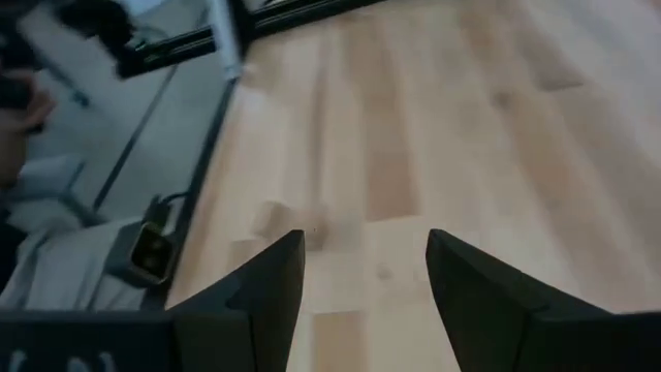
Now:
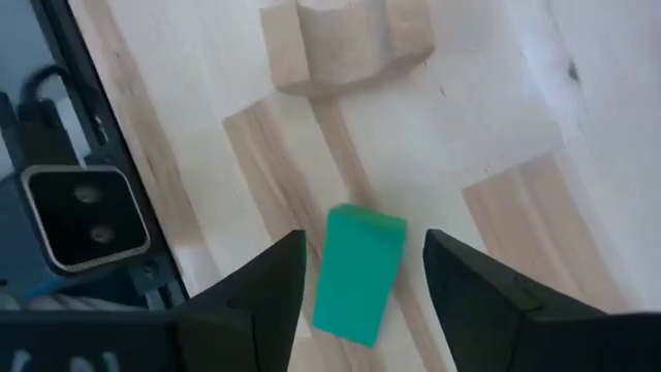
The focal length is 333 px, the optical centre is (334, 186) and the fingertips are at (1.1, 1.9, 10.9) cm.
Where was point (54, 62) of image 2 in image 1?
[186, 192]
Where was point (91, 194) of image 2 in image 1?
[158, 246]
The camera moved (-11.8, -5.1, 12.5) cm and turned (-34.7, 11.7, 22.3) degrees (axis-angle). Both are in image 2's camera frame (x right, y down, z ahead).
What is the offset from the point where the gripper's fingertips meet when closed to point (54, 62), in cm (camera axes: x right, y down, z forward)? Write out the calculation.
In image 1: (186, 192)
Lens distortion: small, but the point shifts too little to triangulate reliably
Depth ≈ 16.3 cm
Right of the camera ≈ -14.0 cm
Down from the camera ≈ -6.2 cm
From the fingertips = (right, down, depth) - fingertips = (-14.0, -6.2, 16.3) - (1.1, 1.9, 10.9) = (-15.1, -8.1, 5.4) cm
Between the fingers? no
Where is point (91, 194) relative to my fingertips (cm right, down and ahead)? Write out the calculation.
In image 1: (158, 246)
Lens distortion: small
With the camera's turn undone = (158, 246) rotated by (34.7, -11.7, -22.3) degrees = (57, 125)
Disparity in y = 125 - 194 = -69 px
Pixels from centre = 125 - 186 = -61 px
Depth = (focal length * move down - pixels from centre * move ahead) / disparity = (333 * (-5.1) - (-61) * 12.5) / (-69) = (-1698.3 - (-762.5)) / (-69) = -935.8 / (-69) = 13.6 cm
Right of the camera ≈ -10.1 cm
Down from the camera ≈ 0.3 cm
From the fingertips = (right, down, depth) - fingertips = (-10.1, 0.3, 13.6) - (1.1, 1.9, 10.9) = (-11.2, -1.6, 2.7) cm
Between the fingers? no
